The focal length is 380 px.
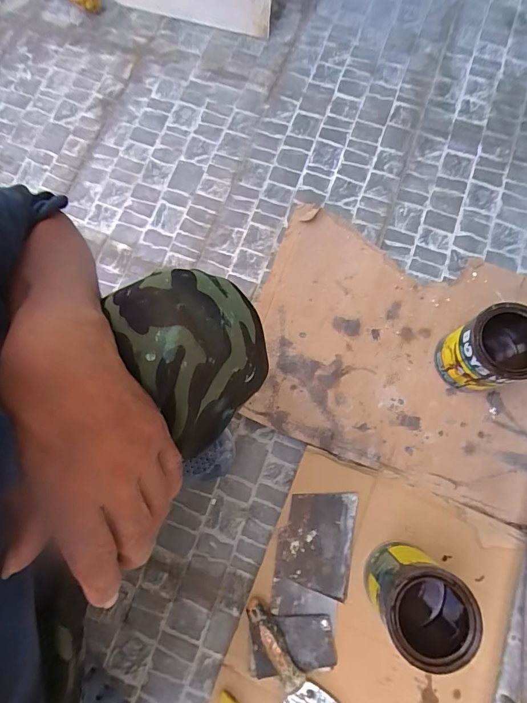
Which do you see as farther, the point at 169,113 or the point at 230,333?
the point at 169,113

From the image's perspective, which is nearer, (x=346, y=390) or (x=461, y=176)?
(x=346, y=390)

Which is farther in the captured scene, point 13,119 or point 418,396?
point 13,119

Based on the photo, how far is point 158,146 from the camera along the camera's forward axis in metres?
0.795

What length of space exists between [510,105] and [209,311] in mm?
934

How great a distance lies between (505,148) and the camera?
0.781m

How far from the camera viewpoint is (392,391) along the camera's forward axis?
63.9cm

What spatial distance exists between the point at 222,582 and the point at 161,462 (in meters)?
0.459

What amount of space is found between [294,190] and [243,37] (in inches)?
15.83

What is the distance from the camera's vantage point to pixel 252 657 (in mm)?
555

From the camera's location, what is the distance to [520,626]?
1.655 ft

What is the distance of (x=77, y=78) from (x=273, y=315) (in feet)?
2.330

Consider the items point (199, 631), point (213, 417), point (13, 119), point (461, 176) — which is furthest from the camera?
point (13, 119)

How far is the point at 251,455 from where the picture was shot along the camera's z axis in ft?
2.071

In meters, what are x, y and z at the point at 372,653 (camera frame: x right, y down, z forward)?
(0.156, 0.433, 0.551)

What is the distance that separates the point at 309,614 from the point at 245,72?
1018mm

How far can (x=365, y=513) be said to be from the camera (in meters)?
0.589

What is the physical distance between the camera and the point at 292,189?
753mm

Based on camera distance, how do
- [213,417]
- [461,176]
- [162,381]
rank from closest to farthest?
[162,381] → [213,417] → [461,176]

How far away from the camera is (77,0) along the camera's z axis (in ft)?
2.820

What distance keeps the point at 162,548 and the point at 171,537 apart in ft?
0.071

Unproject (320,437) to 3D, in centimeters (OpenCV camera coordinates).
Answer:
(9.1, 13.8, 61.3)

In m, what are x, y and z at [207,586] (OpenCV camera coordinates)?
(-0.085, 0.359, 0.588)
